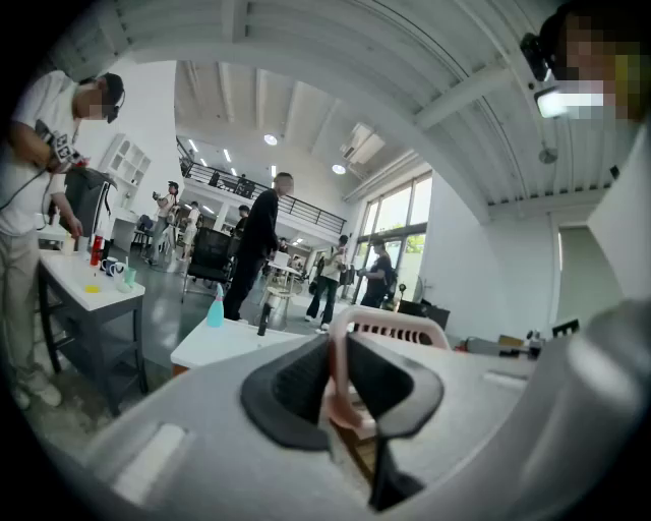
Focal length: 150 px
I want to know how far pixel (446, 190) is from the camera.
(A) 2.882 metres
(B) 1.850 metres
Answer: A
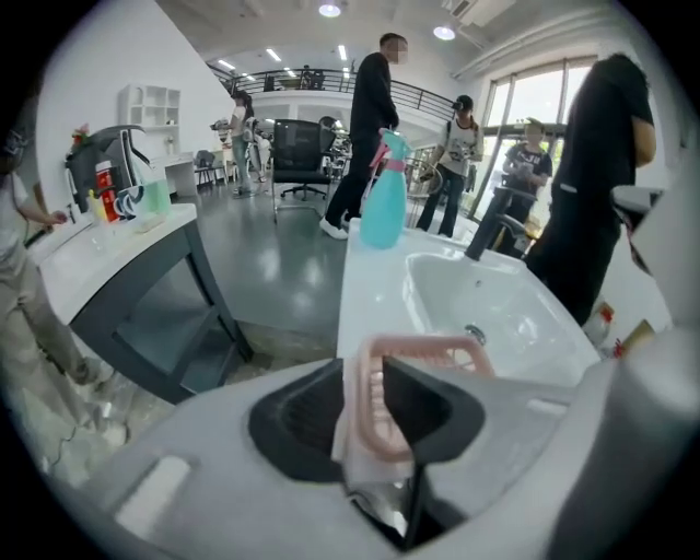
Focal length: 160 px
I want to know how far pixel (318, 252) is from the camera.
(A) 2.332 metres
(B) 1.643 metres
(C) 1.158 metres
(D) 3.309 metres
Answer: C
